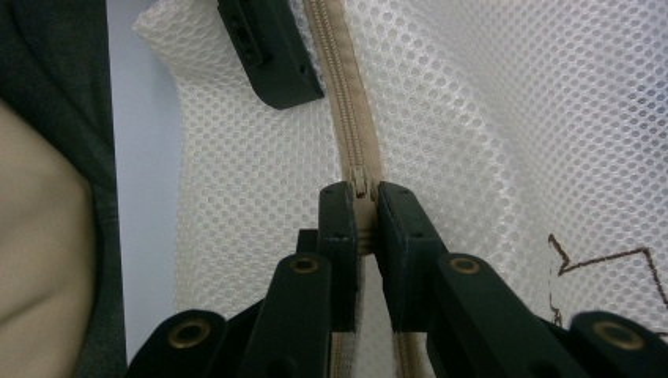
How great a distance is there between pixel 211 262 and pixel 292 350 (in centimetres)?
7.8

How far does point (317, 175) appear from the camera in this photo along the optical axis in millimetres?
114

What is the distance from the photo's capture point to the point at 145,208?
142mm

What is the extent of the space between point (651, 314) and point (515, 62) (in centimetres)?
11.4

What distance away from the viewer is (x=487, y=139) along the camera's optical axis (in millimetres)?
115

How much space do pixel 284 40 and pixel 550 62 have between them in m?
0.118

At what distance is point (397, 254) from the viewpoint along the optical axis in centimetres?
7.4

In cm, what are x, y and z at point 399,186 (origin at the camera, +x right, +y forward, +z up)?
(1.8, 9.4, 0.1)

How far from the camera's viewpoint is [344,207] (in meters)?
0.085

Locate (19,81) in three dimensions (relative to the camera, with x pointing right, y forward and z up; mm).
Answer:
(-201, 218, 69)

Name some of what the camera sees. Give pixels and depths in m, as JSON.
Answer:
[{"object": "tan zipper", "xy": [347, 101], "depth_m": 0.100}]

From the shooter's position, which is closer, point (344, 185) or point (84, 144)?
point (344, 185)

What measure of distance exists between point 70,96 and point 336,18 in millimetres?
221

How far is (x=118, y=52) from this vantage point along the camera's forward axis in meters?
0.152

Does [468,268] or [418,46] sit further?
[418,46]

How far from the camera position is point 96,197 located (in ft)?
0.767

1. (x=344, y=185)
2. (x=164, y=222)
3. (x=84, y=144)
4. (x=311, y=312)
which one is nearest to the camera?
(x=311, y=312)

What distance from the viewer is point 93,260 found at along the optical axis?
8.50 inches
